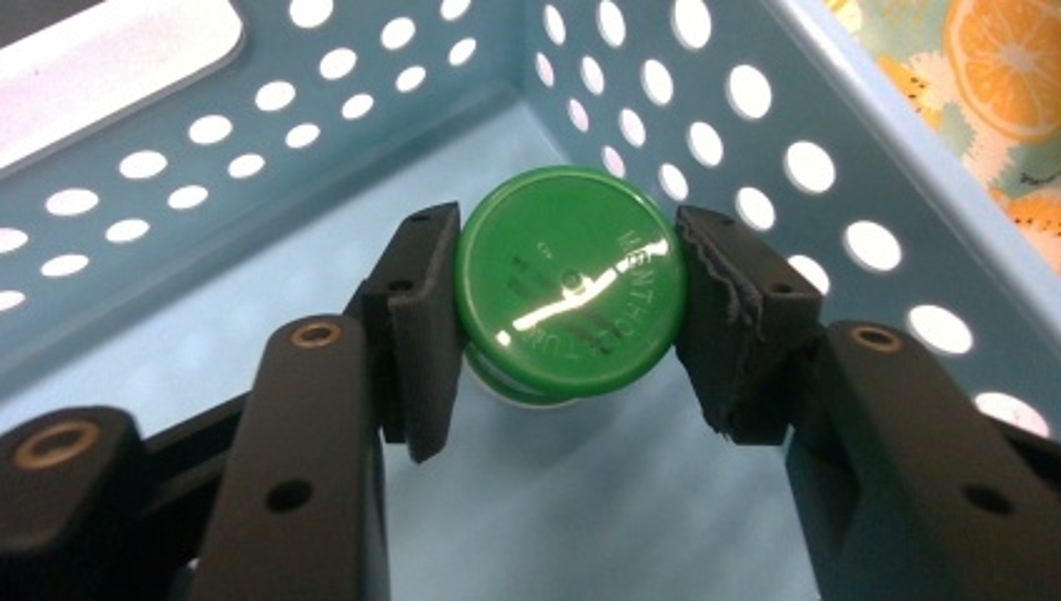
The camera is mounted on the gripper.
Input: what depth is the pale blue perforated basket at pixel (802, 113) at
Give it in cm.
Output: Approx. 7.9 cm
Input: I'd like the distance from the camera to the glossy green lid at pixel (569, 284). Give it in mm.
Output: Approx. 96 mm
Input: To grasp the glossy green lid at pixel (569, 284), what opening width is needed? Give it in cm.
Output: Approx. 4.0 cm
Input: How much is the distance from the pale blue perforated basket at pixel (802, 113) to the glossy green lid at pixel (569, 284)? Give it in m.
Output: Approx. 0.044 m
